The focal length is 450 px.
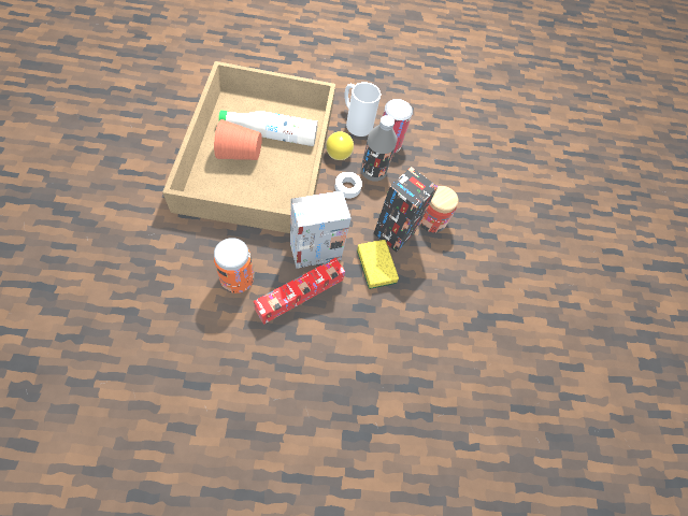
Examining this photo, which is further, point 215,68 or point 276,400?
point 215,68

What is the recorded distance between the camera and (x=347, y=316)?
0.911m

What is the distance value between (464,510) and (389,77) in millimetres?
1056

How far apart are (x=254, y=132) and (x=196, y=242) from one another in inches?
10.91

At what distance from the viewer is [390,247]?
99.6 centimetres

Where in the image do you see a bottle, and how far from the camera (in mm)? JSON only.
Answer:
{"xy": [275, 126], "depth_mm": 1047}

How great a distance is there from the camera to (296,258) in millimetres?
915

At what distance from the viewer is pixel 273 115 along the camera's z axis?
105.2cm

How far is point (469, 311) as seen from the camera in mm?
949

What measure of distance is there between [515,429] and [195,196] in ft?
2.549

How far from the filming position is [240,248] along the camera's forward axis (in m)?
0.820

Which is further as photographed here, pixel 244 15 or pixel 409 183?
pixel 244 15

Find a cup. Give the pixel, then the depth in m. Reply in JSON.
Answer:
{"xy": [237, 142], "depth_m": 0.986}

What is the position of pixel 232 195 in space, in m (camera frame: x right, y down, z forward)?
(-0.251, -0.142, 1.008)

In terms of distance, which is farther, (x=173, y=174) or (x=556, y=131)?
(x=556, y=131)

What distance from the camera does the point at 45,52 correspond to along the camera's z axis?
114.3 cm

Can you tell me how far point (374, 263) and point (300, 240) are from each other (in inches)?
7.30

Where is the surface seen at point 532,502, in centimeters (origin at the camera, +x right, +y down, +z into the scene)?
(33.5, 43.4, 79.2)

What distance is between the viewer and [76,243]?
0.915m

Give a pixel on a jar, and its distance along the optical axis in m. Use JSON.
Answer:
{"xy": [233, 264], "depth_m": 0.804}
